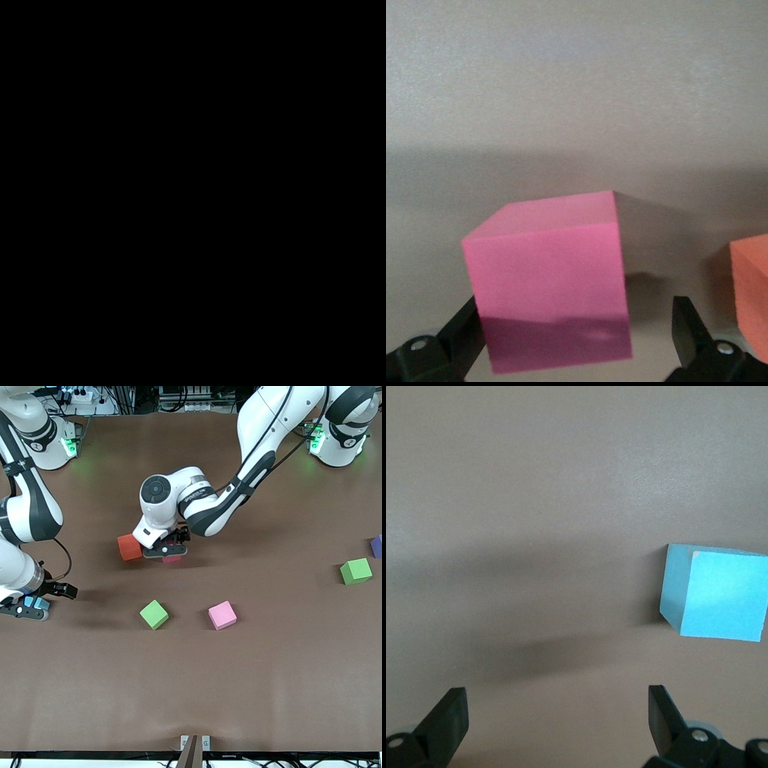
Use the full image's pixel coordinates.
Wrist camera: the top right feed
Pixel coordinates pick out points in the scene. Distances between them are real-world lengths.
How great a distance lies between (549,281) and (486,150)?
0.277 feet

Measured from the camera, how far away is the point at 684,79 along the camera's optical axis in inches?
5.98

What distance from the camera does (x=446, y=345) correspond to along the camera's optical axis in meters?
0.12

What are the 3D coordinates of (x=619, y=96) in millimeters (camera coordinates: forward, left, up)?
(156, -22, 48)

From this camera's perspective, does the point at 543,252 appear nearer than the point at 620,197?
Yes

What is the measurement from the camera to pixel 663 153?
0.16 meters

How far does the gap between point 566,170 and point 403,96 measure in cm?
9.2

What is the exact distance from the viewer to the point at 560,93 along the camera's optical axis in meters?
0.16

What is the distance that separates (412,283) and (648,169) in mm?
152

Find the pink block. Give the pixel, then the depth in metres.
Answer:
(554,279), 0.115 metres

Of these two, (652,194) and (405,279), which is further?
(405,279)

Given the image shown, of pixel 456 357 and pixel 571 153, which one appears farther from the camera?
pixel 571 153

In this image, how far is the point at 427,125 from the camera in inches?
6.56

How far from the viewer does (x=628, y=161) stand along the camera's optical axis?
16.3 centimetres

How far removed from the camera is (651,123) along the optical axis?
0.517 feet

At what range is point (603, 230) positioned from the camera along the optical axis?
0.364 ft

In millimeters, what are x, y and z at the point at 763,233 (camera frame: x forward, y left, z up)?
(165, -105, -24)

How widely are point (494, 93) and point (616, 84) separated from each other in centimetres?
6.2
